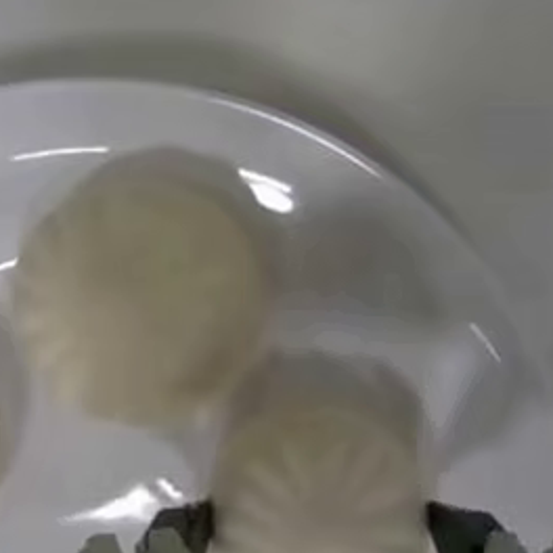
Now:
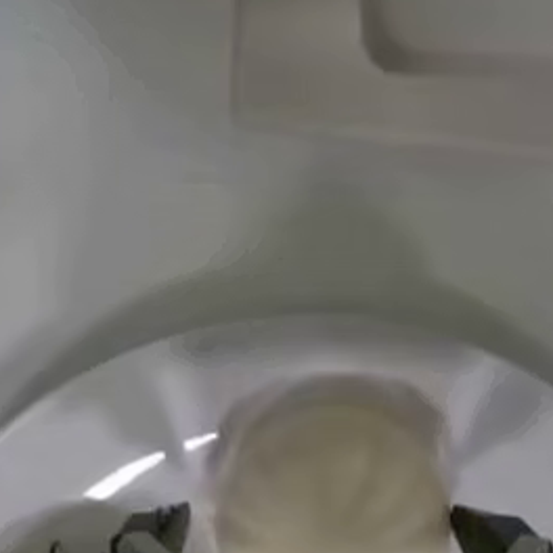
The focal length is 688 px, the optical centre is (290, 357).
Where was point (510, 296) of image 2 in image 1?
[347, 90]
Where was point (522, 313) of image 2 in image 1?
[360, 108]
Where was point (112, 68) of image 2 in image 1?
out of view
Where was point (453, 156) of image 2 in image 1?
out of view
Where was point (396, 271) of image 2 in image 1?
[226, 60]
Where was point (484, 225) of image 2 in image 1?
[321, 13]
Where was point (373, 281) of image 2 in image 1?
[201, 71]
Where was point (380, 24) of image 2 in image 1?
out of view
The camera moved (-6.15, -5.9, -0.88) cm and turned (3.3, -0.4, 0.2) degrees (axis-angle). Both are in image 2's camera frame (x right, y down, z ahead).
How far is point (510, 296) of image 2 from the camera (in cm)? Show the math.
Same point in image 1: (347, 90)
Lens distortion: small
Corrected for the turn = (347, 90) rotated by (-3.3, 0.4, -0.2) degrees = (350, 134)
Parallax in y = 134 - 296 = -162 px
Pixels from centre = 134 - 357 = -223 px
Depth = (focal length * move down - pixels from centre * move ahead) / parallax = (688 * (-5.9) - (-223) * (-0.88)) / (-162) = (-4059.2 - 196.24) / (-162) = -4255.44 / (-162) = 26.3 cm
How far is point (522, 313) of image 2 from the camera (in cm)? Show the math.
Same point in image 1: (360, 108)
Lens distortion: small
Corrected for the turn = (360, 108) rotated by (-3.3, 0.4, -0.2) degrees = (363, 152)
Parallax in y = 152 - 313 = -161 px
Pixels from centre = 152 - 357 = -205 px
Depth = (focal length * move down - pixels from centre * move ahead) / parallax = (688 * (-5.9) - (-205) * (-0.88)) / (-161) = (-4059.2 - 180.4) / (-161) = -4239.6 / (-161) = 26.3 cm
